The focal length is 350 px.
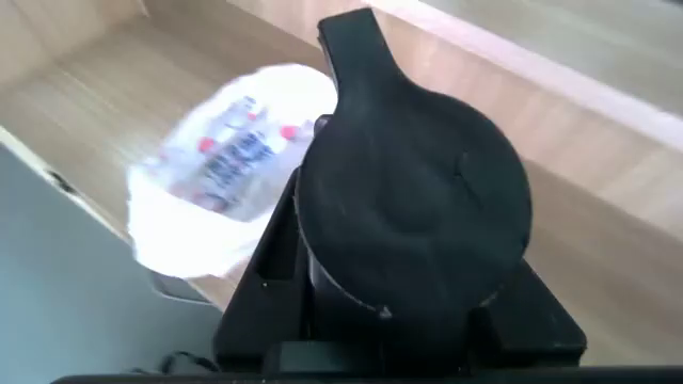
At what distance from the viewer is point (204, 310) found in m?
0.988

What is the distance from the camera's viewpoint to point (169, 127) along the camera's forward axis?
1.769 feet

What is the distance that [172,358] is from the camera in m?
0.916

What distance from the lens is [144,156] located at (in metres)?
0.510

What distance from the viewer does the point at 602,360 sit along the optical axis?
0.447 meters

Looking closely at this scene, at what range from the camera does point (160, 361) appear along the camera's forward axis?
913mm
